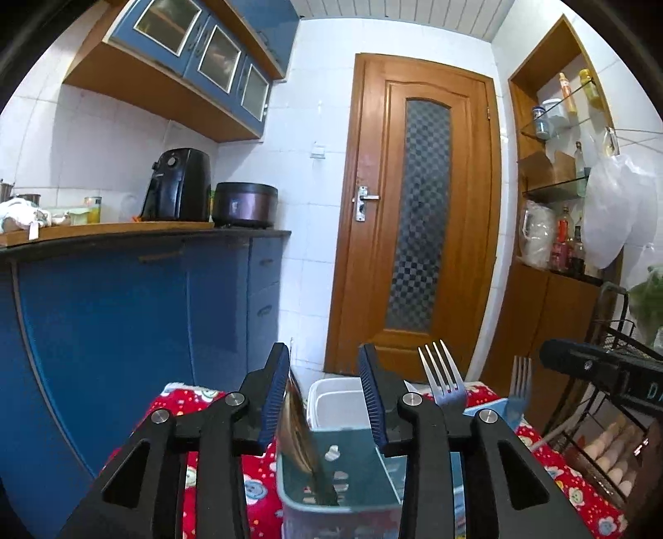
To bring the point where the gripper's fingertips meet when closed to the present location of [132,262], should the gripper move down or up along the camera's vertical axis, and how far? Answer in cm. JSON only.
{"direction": "up", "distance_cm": 7.9}

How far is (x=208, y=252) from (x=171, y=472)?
2.395 ft

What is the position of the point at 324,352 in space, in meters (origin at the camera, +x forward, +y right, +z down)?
(1.453, -0.010, 0.394)

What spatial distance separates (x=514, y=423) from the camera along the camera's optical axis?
14.7cm

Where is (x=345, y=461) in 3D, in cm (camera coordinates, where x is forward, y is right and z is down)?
(14.6, 1.3, 12.2)

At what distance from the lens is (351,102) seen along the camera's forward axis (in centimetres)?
113.4

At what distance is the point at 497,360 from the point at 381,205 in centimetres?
98.2

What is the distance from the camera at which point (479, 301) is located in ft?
4.01

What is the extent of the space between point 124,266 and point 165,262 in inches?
5.17

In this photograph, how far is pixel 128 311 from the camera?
418 millimetres

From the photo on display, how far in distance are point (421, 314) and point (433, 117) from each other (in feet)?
3.57

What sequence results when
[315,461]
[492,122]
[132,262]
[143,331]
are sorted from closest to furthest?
1. [315,461]
2. [132,262]
3. [143,331]
4. [492,122]

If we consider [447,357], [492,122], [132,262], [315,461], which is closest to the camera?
[315,461]

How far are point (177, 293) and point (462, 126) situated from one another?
1.51m

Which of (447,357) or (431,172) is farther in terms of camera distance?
(431,172)

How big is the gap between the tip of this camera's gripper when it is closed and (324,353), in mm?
1374

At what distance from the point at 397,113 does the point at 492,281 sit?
104.0 cm

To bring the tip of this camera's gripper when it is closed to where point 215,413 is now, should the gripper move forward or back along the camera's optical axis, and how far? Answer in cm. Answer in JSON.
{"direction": "back", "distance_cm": 6.0}

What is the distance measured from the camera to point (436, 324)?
1290 millimetres

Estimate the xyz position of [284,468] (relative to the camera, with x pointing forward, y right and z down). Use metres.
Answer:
(0.108, -0.022, 0.097)

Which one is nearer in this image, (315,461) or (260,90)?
(315,461)

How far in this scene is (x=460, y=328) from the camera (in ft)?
4.16

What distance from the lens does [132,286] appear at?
1.394ft

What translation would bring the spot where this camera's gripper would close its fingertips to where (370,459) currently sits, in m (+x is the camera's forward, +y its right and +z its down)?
(0.018, 0.031, 0.089)

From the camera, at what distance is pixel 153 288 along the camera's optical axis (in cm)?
49.2

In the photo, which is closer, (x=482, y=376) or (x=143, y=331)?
(x=143, y=331)

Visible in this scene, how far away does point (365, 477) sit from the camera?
5.80 inches
